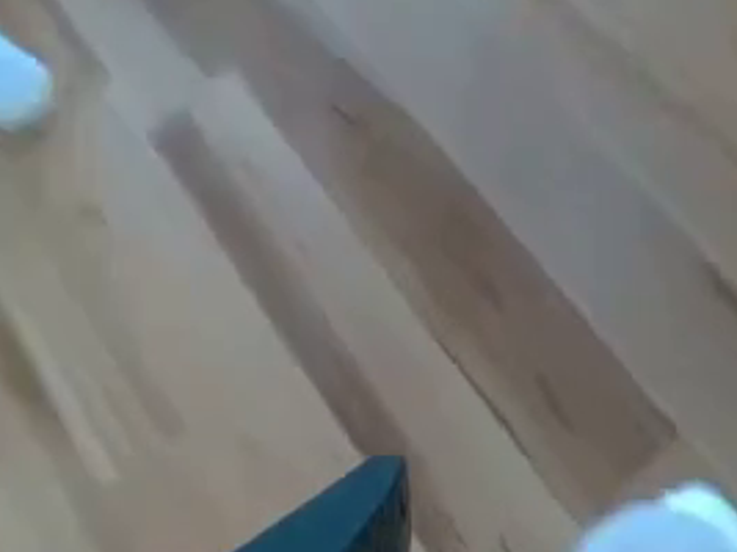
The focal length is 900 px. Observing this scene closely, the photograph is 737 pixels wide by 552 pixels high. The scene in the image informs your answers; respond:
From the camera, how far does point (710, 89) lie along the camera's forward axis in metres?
0.295

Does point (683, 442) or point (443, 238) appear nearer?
point (683, 442)

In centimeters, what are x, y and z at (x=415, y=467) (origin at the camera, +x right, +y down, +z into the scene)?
(1.6, 6.4, 29.5)

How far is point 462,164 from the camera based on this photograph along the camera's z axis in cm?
32.4

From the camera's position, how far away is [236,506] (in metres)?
0.316

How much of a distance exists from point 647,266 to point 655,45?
8.2 centimetres

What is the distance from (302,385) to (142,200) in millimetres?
108

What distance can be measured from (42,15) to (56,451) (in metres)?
0.197

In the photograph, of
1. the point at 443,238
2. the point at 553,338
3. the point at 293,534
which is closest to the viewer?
the point at 293,534

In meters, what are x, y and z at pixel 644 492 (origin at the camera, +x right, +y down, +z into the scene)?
(0.085, 0.067, 0.263)

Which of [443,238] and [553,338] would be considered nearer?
[553,338]

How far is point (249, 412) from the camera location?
1.068ft

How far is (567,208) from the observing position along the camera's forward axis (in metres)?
0.303

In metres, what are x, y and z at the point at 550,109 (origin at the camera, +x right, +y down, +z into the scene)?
(0.066, -0.060, 0.317)

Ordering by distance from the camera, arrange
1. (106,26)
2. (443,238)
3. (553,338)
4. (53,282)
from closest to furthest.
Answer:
(553,338)
(443,238)
(53,282)
(106,26)

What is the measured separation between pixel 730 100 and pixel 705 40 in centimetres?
2.6

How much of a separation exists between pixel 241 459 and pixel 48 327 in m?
0.104

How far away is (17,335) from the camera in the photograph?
14.85 inches

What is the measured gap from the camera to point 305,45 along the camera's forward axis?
36.8cm

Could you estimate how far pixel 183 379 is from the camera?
341 millimetres

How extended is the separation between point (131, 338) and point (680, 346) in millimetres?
205

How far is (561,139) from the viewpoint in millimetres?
311
